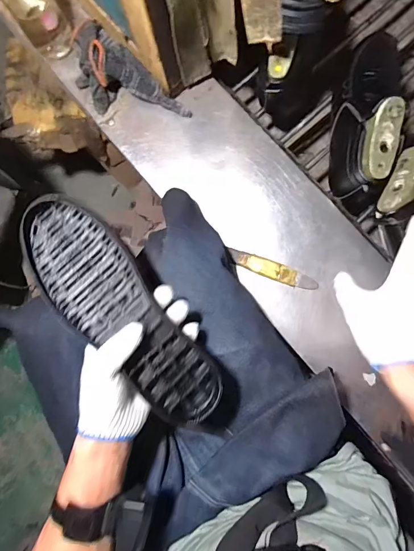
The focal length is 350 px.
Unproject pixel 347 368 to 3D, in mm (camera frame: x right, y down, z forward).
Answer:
(222, 148, 550)

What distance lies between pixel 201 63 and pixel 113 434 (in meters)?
0.56

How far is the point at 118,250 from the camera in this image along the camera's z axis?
1.320 ft

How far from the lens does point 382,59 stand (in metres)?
0.56

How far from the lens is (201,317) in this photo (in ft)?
1.47

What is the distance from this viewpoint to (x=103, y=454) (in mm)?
367

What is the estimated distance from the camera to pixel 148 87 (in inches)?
23.17

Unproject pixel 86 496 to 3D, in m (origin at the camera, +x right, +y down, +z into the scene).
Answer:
(-0.125, 0.229, 0.360)

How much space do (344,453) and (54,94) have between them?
1040 mm

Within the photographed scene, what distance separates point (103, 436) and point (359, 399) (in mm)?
394

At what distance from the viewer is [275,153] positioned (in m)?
0.59

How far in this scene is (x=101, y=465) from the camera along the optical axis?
36.7 centimetres

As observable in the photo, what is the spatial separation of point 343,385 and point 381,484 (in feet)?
0.45

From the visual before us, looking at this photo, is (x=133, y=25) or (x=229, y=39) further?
(x=229, y=39)

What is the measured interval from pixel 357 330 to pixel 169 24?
468mm

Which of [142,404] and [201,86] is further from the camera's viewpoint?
[201,86]

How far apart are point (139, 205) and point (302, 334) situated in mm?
941

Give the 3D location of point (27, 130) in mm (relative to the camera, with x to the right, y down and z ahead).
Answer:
(-485, -393, 940)

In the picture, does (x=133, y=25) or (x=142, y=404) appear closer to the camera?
(x=142, y=404)

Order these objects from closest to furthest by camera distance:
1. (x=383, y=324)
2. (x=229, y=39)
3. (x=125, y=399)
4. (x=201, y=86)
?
(x=125, y=399)
(x=383, y=324)
(x=229, y=39)
(x=201, y=86)

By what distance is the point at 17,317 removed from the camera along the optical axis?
456 mm

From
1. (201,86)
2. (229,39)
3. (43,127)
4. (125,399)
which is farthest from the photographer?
(43,127)

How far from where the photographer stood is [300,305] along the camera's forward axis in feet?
1.87
